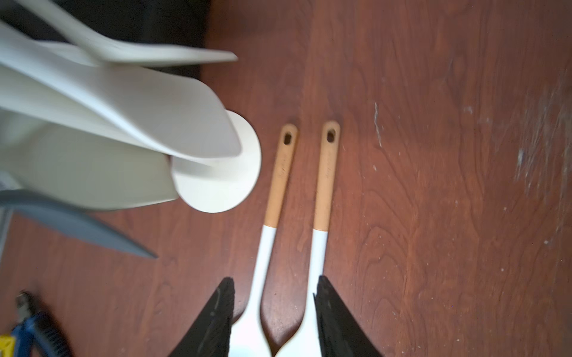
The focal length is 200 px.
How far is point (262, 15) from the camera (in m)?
0.299
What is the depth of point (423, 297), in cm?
22.0
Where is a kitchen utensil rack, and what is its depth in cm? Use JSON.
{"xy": [228, 185], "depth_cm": 27.9}
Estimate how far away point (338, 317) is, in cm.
6.8
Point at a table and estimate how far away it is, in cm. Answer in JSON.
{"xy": [433, 185], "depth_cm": 22.9}
